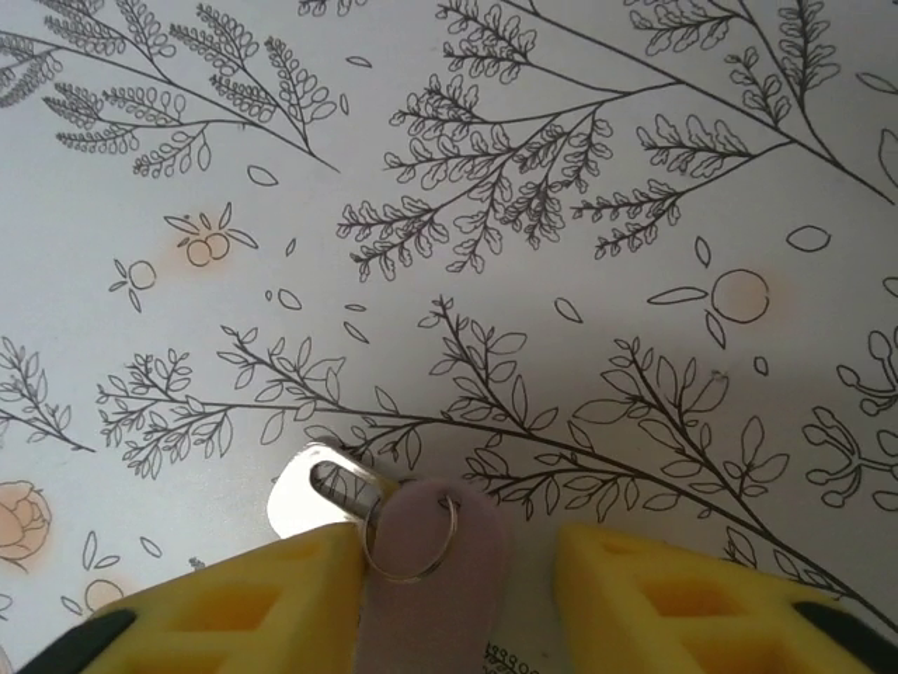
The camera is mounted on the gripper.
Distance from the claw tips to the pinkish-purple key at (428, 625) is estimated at 17 mm.
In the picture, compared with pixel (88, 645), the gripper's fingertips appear higher.
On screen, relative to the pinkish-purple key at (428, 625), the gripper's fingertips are higher.
